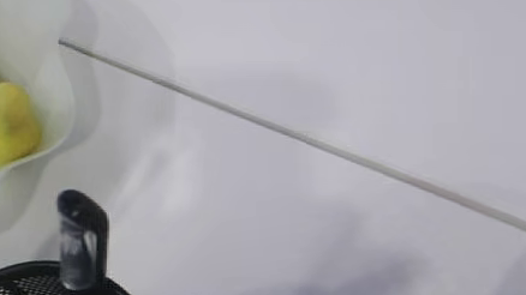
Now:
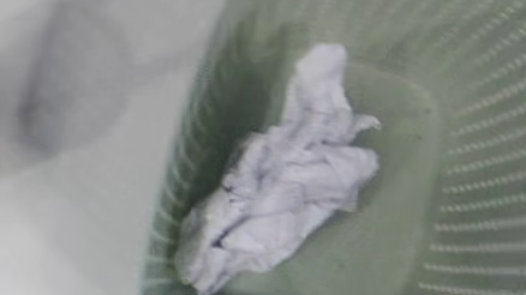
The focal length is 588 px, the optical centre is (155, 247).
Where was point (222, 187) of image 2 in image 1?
out of view
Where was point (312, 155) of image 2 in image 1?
out of view
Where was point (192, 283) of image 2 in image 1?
out of view
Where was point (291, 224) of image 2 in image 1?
out of view
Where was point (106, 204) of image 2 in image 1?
out of view
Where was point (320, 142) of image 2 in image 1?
out of view
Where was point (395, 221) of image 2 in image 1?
out of view
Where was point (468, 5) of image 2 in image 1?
out of view
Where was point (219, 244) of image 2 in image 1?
out of view
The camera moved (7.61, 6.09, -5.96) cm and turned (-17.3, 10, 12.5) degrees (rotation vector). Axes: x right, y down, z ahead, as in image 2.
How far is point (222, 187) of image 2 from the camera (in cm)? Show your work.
Same point in image 1: out of view, so can't triangulate
Depth ~ 28.0 cm
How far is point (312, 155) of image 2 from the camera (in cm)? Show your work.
Same point in image 1: out of view, so can't triangulate
Depth ~ 27.1 cm
